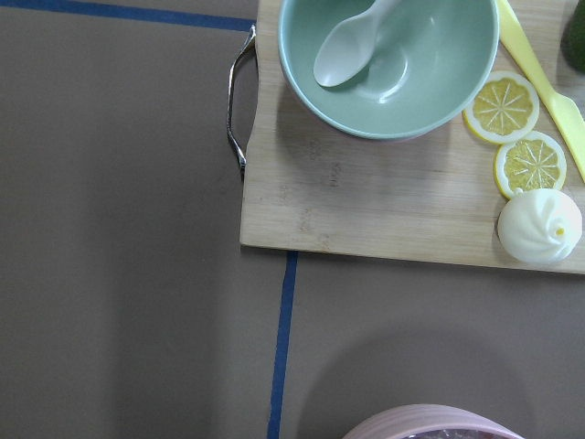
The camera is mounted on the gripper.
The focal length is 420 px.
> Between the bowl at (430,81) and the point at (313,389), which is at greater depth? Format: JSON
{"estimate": "point at (313,389)"}
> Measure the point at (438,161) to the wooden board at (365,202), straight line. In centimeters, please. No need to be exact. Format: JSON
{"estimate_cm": 7}
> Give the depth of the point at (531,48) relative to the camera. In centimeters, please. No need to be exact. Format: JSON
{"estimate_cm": 34}
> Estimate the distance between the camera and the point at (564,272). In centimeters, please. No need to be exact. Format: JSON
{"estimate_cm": 34}
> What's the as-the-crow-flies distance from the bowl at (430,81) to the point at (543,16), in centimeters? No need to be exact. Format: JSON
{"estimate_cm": 13}
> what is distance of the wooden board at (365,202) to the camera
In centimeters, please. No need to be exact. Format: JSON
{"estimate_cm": 34}
